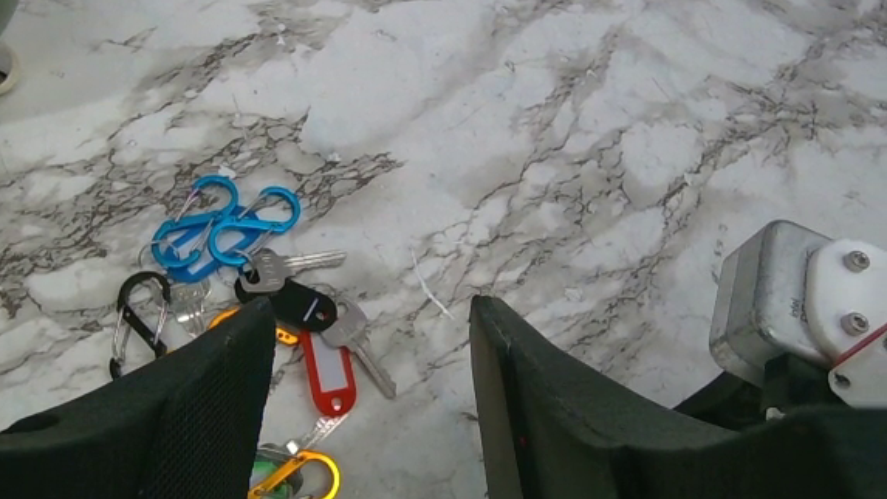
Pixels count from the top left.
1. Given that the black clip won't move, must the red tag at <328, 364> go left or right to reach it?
left
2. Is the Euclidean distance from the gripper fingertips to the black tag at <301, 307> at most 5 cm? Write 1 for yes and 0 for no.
0
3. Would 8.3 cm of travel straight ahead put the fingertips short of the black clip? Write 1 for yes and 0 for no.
0
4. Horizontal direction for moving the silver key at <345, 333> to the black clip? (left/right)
left
